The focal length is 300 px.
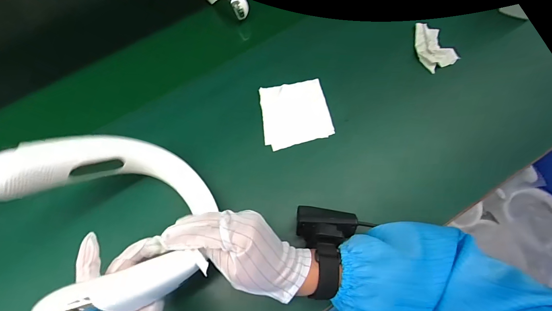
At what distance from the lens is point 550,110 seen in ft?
1.23

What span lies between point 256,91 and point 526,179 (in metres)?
0.91

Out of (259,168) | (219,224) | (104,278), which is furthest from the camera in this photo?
(259,168)

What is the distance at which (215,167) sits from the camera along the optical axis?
1.367ft

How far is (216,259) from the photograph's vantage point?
29.6cm

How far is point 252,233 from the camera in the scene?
280mm

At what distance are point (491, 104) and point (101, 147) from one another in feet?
1.69

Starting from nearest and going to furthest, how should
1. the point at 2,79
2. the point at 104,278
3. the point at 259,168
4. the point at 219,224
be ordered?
the point at 104,278, the point at 219,224, the point at 259,168, the point at 2,79

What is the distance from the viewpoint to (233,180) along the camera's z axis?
41.5cm

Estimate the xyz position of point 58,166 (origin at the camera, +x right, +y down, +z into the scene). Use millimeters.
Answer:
(-221, 11, 301)

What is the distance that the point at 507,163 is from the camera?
0.38 meters

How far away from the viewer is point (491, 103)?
422mm

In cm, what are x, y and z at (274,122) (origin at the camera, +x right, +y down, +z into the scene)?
(-0.2, -5.0, 44.6)

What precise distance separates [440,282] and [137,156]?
14.27 inches

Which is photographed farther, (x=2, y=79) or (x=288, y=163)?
(x=2, y=79)

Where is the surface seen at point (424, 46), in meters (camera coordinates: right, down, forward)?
(0.236, -0.174, 0.471)

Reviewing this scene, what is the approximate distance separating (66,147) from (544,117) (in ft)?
1.85

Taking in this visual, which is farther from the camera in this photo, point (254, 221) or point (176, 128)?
point (176, 128)

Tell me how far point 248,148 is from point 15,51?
55.57 inches

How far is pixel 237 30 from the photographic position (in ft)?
1.81

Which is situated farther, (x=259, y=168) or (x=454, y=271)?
(x=259, y=168)

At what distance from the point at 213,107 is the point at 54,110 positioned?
0.33 metres

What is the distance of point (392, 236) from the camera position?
1.064ft
